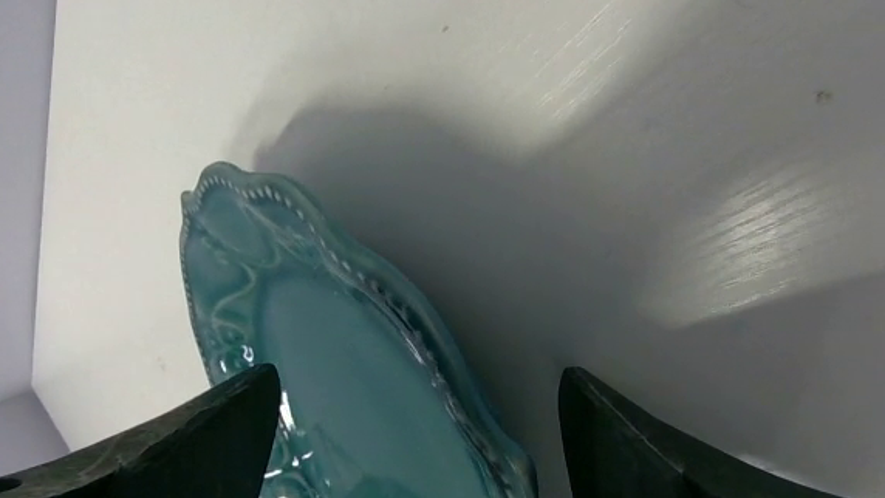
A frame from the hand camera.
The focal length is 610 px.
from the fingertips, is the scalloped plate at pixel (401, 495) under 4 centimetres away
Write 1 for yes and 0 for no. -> 0
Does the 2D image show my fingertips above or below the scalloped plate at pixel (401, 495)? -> above
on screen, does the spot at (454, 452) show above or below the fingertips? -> below
